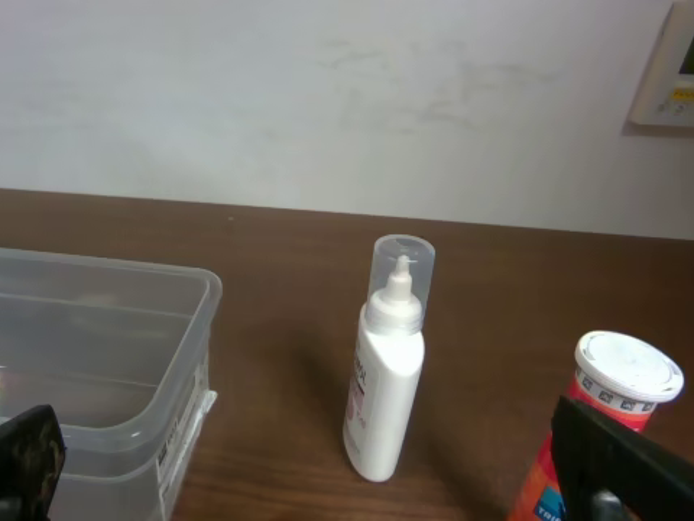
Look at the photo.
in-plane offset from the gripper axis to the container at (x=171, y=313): 8 cm to the left and 8 cm down
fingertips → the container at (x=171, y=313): 22 cm
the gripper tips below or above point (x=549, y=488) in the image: above
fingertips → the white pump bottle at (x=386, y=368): 15 cm
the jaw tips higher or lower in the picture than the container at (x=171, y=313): lower
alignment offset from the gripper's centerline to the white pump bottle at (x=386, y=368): 5 cm to the right and 8 cm down
